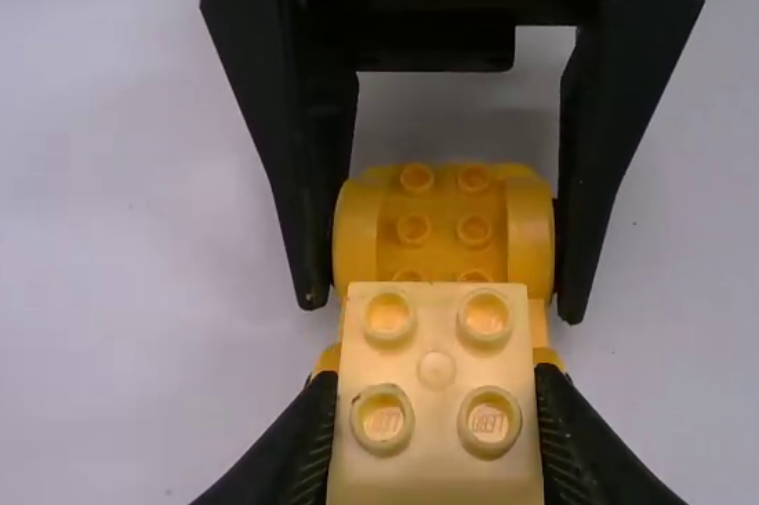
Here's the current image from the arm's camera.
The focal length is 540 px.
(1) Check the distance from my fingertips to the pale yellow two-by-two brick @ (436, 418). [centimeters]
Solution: 1.4
